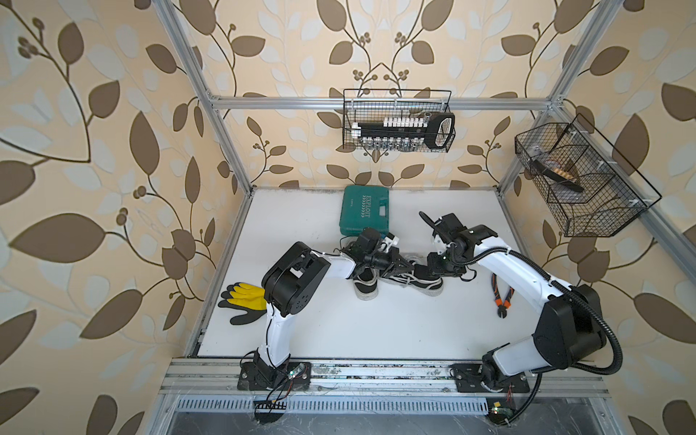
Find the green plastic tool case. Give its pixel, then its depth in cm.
(364, 207), 109.2 cm
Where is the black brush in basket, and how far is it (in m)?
(554, 169), 0.766 m
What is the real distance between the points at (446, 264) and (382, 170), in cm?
58.8
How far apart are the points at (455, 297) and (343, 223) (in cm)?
48.5
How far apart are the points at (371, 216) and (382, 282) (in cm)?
27.5
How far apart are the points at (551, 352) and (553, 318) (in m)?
0.077
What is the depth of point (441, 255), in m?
0.758
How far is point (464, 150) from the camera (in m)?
1.108
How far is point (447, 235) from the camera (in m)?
0.701
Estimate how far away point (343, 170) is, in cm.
118.7
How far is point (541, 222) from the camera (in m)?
1.019
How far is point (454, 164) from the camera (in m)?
1.167
